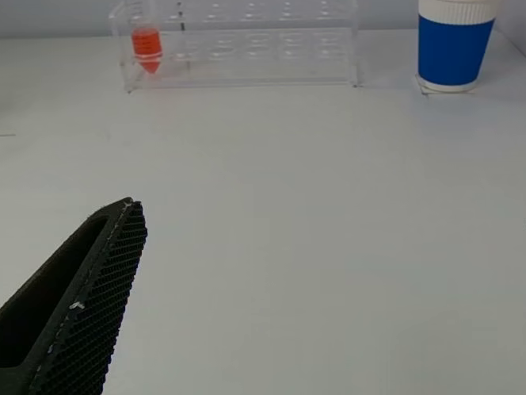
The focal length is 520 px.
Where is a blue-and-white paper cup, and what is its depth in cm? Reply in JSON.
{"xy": [455, 17], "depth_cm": 45.1}
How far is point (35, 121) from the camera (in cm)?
47.7
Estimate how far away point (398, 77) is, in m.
0.535
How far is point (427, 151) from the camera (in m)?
0.420
